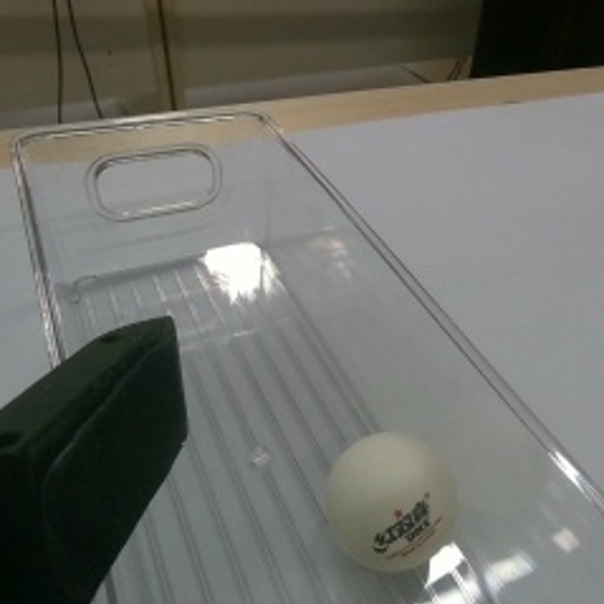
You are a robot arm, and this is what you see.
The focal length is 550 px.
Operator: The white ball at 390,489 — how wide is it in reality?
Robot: 3.8 cm
